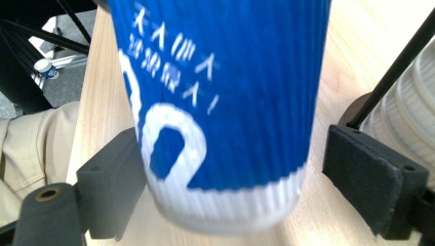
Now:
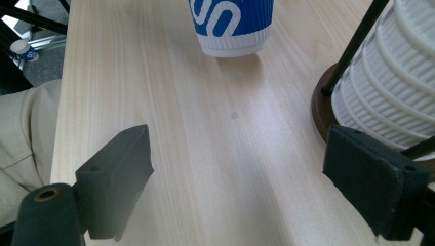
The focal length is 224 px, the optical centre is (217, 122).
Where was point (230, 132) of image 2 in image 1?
hidden
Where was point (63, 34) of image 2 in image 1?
[83, 54]
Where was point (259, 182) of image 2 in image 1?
[280, 225]
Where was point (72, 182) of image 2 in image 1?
hidden
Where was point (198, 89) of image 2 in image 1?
hidden
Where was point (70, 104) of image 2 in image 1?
[86, 130]
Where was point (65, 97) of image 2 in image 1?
[81, 124]
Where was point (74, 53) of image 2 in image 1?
[93, 79]
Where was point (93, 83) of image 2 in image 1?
[110, 110]
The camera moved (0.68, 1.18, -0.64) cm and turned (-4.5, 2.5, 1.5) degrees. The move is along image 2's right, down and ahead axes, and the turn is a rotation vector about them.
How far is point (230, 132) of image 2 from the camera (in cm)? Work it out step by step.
Same point in image 1: hidden, so can't triangulate
Estimated depth ≈ 17.6 cm
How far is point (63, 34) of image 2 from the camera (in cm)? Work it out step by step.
Same point in image 1: (83, 54)
Lens distortion: small
Corrected for the turn = (83, 54) rotated by (4.5, -2.5, -1.5) degrees = (63, 36)
Disparity in y = 36 − 34 = 2 px, too small to triangulate
Estimated depth ≈ 110.5 cm
